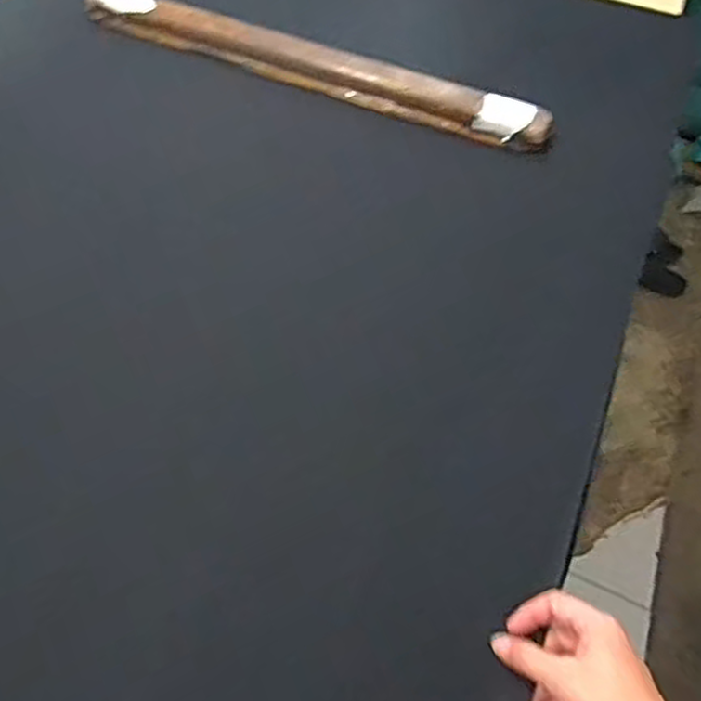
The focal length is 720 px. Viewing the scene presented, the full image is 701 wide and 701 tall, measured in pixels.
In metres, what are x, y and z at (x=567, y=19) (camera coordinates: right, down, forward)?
(0.495, -0.769, 1.620)

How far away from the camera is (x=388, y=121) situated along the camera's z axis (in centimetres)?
111.9

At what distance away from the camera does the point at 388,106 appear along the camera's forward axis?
1.10 meters

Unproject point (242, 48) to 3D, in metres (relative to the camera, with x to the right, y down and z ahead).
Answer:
(-0.185, -0.518, 1.157)

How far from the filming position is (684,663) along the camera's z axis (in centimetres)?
153.5

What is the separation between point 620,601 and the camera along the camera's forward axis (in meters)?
1.65

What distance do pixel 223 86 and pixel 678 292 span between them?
5.326ft

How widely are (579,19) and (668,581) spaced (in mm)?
1248

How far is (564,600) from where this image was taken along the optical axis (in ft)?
2.06

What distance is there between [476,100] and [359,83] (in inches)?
7.39

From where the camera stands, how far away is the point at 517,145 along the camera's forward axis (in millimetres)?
1050

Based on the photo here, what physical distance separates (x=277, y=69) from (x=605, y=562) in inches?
49.26

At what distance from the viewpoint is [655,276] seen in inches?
88.73

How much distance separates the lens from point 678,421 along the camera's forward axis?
1.98 metres

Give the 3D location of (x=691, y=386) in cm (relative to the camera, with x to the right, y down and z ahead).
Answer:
(88.1, 7.6, 201.6)

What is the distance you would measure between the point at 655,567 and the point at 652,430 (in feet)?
1.36

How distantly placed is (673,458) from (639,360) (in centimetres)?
28.9

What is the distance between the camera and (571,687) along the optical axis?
57.6 cm
